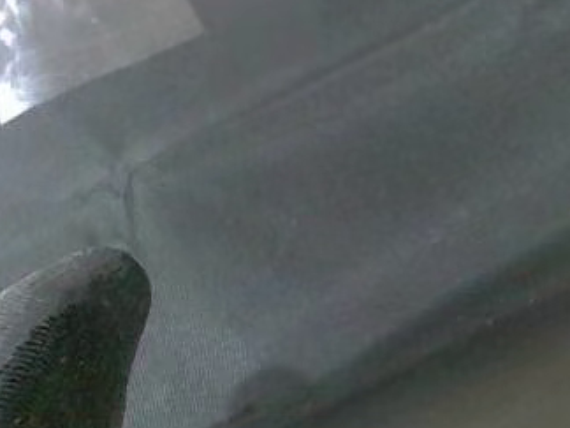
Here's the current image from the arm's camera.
**the camera and the spot at pixel (73,22) more than 10 cm apart? Answer yes or no.**
yes

**what depth is the spot at pixel (124,101) at
Report lengths in centimetres. Leave out the unit.**
18.1

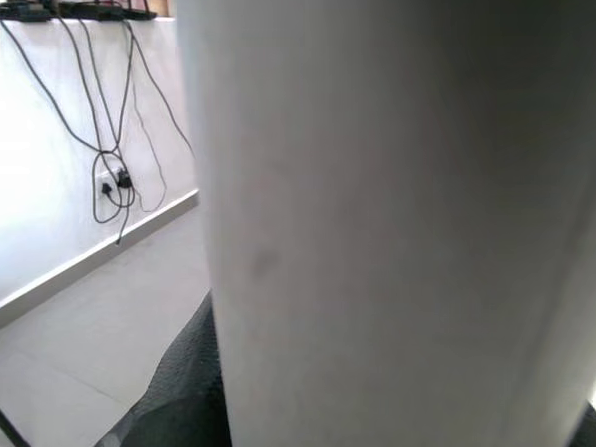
**the camera and the spot at pixel (366,0) more than 5.9 cm apart? Answer yes or no.**
no

**what depth is the spot at pixel (483,88) at
Report lengths in centimetres. Leave out the unit.**
4.1

